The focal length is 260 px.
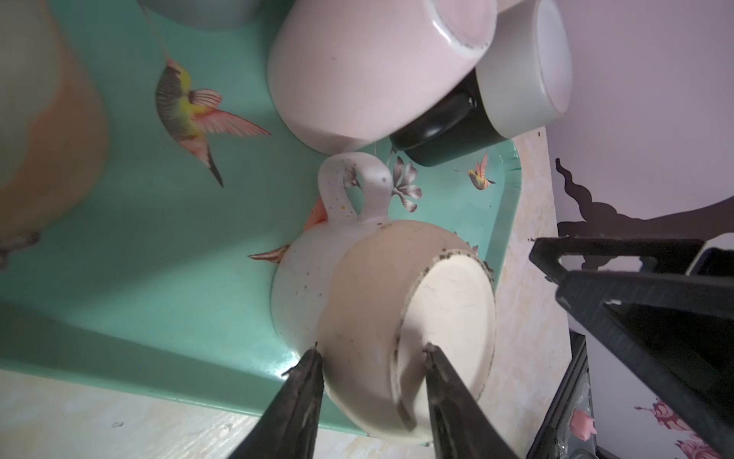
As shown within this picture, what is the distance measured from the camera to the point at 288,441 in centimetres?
6.3

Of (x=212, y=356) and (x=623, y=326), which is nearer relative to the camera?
(x=623, y=326)

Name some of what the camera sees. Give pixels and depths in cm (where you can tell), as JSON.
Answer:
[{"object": "upside-down pink cup", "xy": [369, 68], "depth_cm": 10.1}, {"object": "handle", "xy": [353, 186]}]

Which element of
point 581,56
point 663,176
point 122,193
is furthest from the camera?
point 581,56

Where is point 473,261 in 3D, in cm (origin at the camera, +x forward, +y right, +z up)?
(10.9, 4.3, -1.7)

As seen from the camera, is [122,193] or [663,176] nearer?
[122,193]

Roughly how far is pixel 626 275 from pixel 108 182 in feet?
0.716

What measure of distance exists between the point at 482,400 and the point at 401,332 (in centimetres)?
29.5

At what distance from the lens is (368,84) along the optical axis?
0.107 metres

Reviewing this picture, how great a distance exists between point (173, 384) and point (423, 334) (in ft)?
0.372

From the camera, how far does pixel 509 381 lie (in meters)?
0.342

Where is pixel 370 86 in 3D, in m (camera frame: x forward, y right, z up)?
(0.107, -0.001, 0.052)

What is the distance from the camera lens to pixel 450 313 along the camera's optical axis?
10.3 centimetres

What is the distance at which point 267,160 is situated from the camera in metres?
0.150

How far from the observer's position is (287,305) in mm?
132

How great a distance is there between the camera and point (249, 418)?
147mm

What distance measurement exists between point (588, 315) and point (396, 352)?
8.8 centimetres

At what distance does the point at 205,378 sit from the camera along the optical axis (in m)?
0.125
